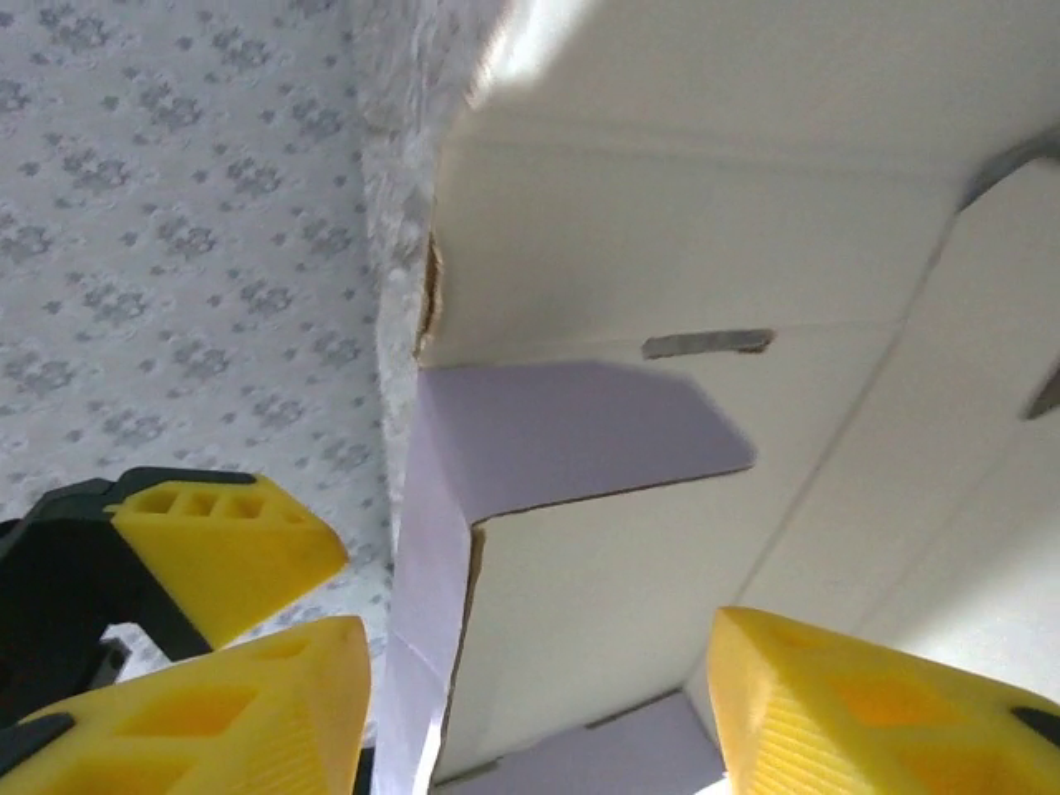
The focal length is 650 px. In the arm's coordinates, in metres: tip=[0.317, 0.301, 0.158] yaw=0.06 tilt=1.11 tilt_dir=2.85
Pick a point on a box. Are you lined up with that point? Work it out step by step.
Box: at (713, 191)
Spot straight below the gripper: (1040, 500)
Gap right in the image ≈ -0.017 m
Gap up in the image ≈ 0.069 m
Image right, in the arm's axes = (cos(yaw), sin(yaw)) = (cos(0.06), sin(0.06)) = (0.998, 0.060)
Image up, in the arm's axes = (-sin(yaw), cos(yaw)) = (-0.060, 0.998)
Move = gap right × image right + gap up × image up = -0.017 × (0.998, 0.060) + 0.069 × (-0.060, 0.998) = (-0.021, 0.068) m
New position = tip + move = (0.317, 0.301) + (-0.021, 0.068) = (0.296, 0.369) m
Length of the move = √((-0.021)² + 0.068²) = 0.071 m
Lined up (within 0.02 m)? 0.071 ≥ 0.02, so no
